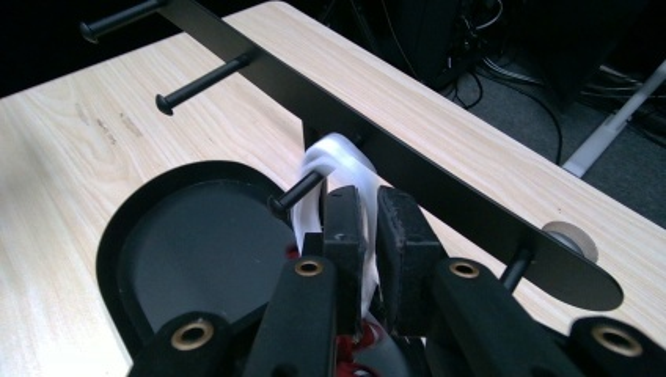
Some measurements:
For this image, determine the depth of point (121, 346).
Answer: approximately 25.0 cm
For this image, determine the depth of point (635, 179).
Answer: approximately 121.4 cm
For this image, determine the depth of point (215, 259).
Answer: approximately 28.9 cm
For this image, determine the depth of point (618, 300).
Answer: approximately 9.2 cm
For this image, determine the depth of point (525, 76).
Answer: approximately 154.9 cm
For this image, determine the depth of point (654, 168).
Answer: approximately 124.4 cm
